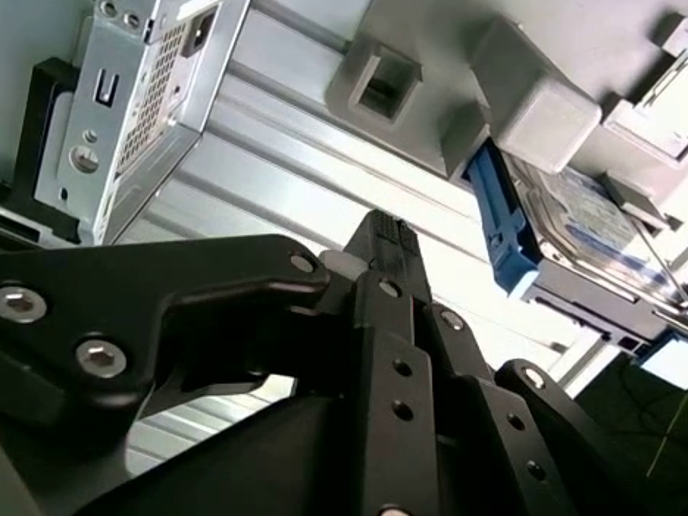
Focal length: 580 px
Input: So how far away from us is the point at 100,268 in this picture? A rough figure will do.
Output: ~9 cm
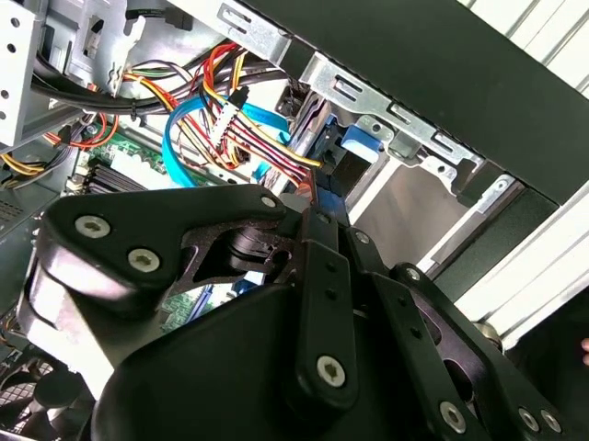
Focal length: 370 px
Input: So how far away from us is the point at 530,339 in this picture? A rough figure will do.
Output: ~45 cm
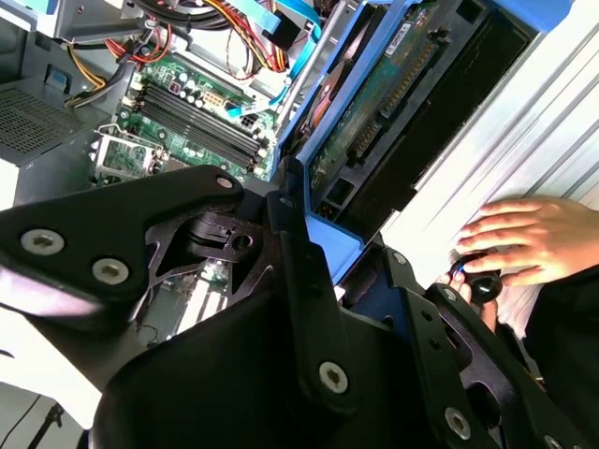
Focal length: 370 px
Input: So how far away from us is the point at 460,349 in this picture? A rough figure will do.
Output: ~11 cm
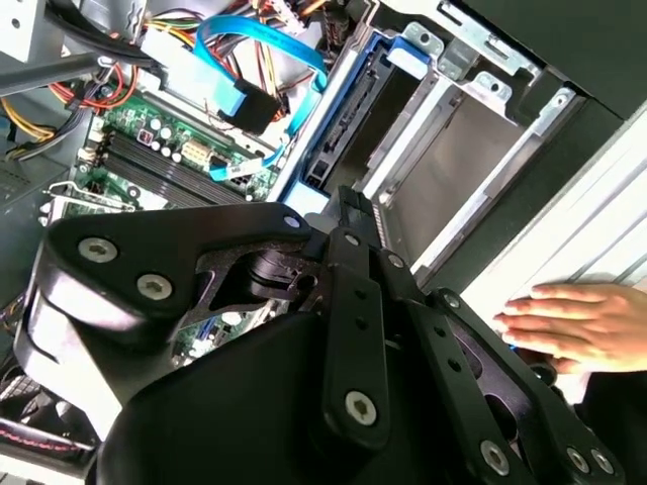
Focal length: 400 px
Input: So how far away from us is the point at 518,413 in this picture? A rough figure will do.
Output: ~10 cm
